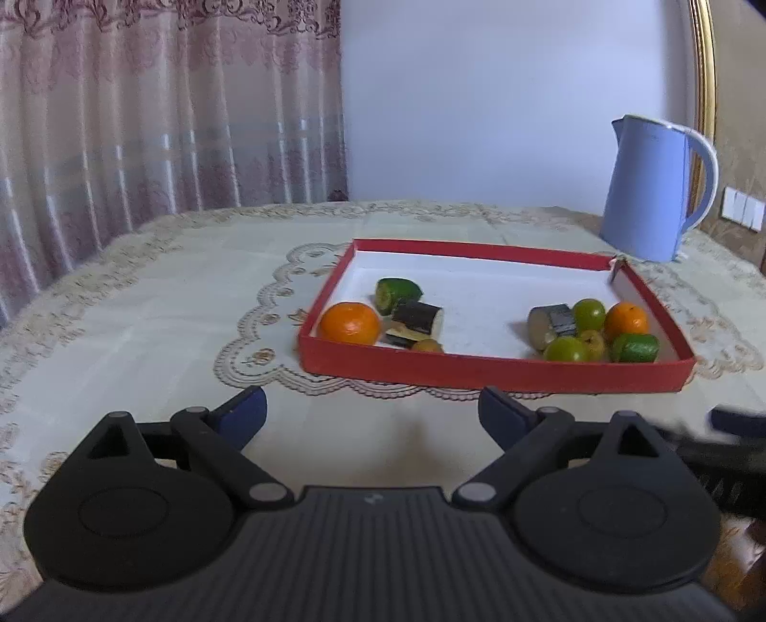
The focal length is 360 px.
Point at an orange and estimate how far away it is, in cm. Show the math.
Location: (349, 322)
Edges: (320, 319), (380, 325)
Size in pixels = sqrt((380 - 320)^2 + (325 - 319)^2) = 60 px
Actual size: about 4.5 cm
Distance = focal length * actual size / size in pixels = 360 * 4.5 / 60 = 27.0 cm
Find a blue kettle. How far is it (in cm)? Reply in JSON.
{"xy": [645, 223], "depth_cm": 42.9}
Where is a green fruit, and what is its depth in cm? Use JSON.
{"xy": [568, 348], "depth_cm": 22.1}
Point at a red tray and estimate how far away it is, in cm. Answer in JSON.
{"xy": [533, 277], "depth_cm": 36.8}
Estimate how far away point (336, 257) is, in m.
0.433
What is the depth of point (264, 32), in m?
0.830
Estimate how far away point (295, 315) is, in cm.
32.2
